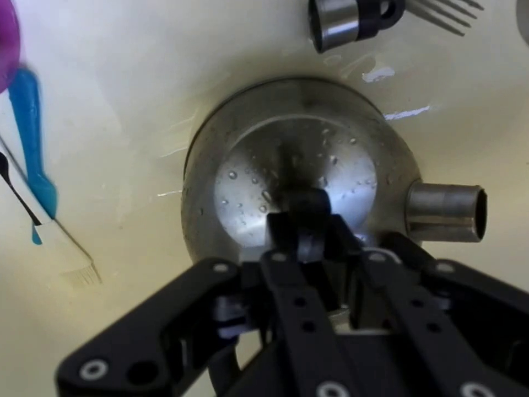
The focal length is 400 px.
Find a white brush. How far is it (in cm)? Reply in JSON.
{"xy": [63, 251], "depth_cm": 40.2}
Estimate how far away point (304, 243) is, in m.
0.153
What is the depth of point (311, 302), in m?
0.097
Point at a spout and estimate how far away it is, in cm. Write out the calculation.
Location: (447, 212)
Edge pixels: (405, 211), (486, 213)
Span in pixels = sqrt((486 - 405)**2 + (213 - 211)**2) = 81 px
Real span ~ 4.4 cm
Depth = focal length * real span / span in pixels = 400 * 4.4 / 81 = 21.7 cm
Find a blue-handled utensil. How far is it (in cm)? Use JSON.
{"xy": [31, 138], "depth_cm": 34.2}
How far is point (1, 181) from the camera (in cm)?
36.1
